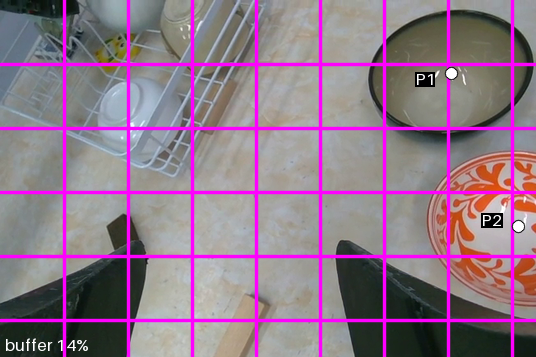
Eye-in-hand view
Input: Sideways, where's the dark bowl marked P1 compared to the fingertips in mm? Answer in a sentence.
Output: Laterally, the dark bowl marked P1 lies away from the gripper tips by 197 mm to the right.
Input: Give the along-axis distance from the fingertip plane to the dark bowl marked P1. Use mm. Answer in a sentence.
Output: Looking down the gripper's axis, the fingertips are behind the dark bowl marked P1 by 228 mm.
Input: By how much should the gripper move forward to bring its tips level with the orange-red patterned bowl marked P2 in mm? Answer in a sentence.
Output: Looking down the gripper's axis, the fingertips are behind the orange-red patterned bowl marked P2 by 89 mm.
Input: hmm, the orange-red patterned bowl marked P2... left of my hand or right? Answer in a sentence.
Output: Compared with the jaws, the orange-red patterned bowl marked P2 is off to the right.
